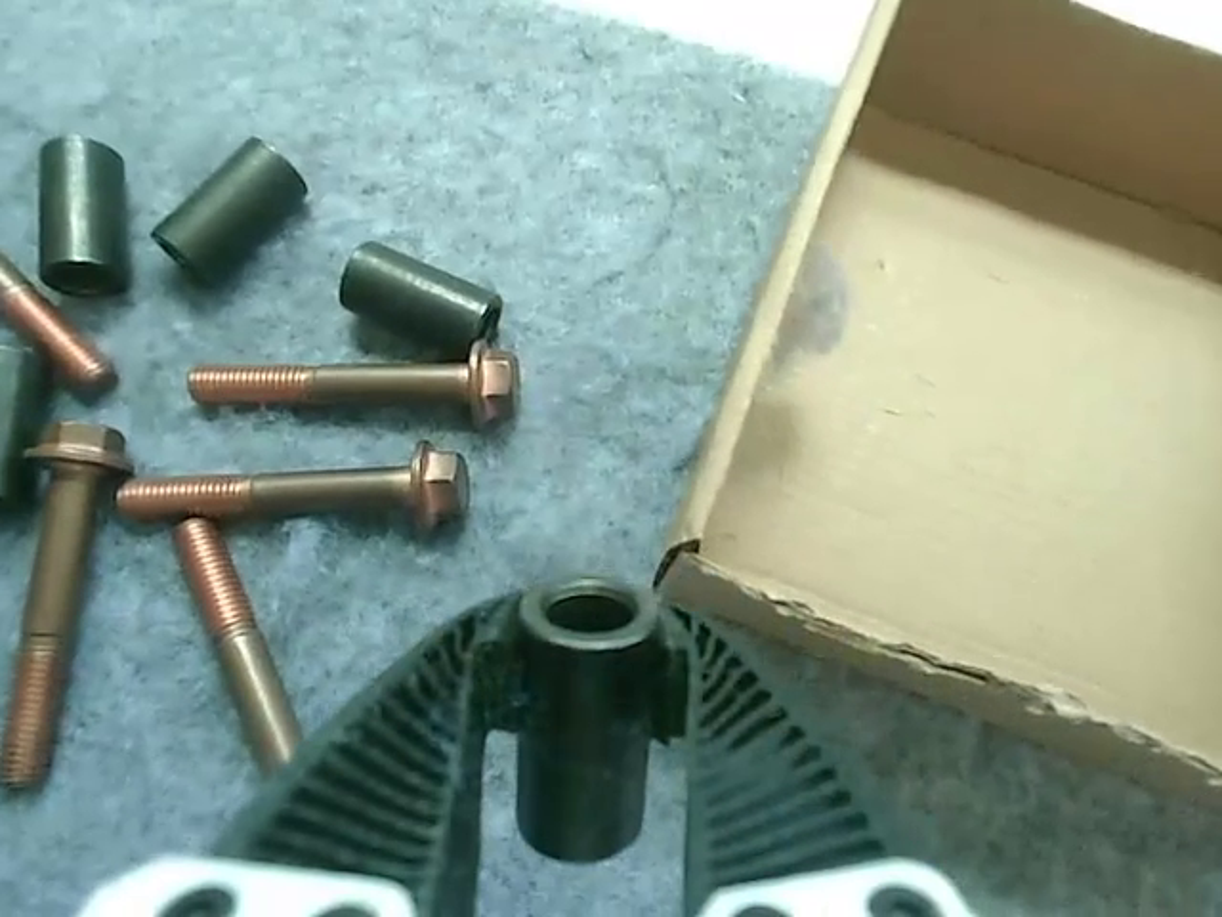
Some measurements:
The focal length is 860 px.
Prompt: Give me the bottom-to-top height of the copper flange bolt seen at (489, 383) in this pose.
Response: Roughly 15 mm

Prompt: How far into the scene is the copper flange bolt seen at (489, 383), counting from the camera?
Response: Roughly 191 mm

